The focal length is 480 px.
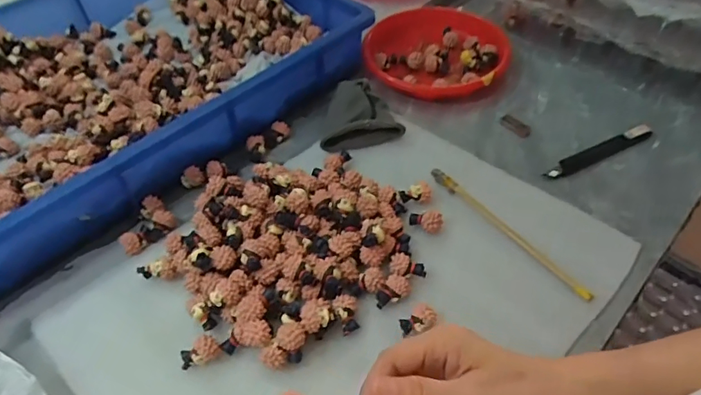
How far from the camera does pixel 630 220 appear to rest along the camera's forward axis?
451 millimetres

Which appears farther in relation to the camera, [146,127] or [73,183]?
[146,127]

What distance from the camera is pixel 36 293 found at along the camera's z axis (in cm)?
42.7

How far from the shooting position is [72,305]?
0.410m

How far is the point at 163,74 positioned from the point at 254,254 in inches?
12.32

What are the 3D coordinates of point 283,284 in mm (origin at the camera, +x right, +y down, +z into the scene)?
(-54, 71, 394)

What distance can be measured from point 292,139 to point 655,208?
38.1cm

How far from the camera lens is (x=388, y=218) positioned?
440mm

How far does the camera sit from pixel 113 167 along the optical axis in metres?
0.427

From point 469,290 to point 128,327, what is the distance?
283 millimetres

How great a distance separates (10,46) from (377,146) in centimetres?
49.0

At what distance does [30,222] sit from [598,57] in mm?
644

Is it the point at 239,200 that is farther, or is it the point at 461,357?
the point at 239,200

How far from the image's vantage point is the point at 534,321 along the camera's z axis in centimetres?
38.8

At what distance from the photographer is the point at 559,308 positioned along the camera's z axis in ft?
1.288

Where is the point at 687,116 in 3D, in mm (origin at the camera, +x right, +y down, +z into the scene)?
(383, -91, 551)

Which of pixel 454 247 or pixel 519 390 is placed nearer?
pixel 519 390

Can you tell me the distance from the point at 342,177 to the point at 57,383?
291mm

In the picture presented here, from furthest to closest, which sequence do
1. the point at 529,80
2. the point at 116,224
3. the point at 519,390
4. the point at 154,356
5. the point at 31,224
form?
1. the point at 529,80
2. the point at 116,224
3. the point at 31,224
4. the point at 154,356
5. the point at 519,390

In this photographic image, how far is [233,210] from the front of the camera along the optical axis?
1.399ft

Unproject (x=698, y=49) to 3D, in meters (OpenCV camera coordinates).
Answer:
(0.380, -0.161, 0.532)

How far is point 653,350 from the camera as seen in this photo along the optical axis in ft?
1.023

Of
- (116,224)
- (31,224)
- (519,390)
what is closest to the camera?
(519,390)
